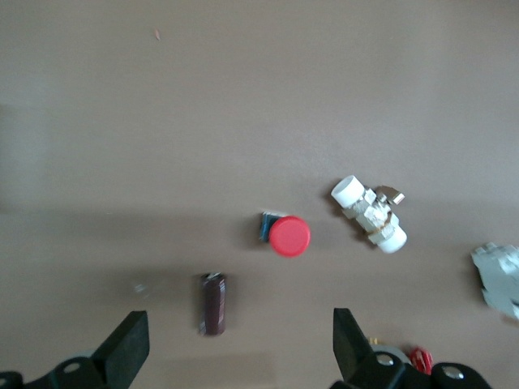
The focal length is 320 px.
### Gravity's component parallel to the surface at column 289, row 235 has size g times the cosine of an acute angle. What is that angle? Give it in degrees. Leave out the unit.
87

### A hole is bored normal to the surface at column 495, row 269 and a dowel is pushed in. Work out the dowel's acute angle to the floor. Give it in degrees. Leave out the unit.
5

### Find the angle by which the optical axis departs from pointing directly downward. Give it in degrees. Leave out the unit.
9

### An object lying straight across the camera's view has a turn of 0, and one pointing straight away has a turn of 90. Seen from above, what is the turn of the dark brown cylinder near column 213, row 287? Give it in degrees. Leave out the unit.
89

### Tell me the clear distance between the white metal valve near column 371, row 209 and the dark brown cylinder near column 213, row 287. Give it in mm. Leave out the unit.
146

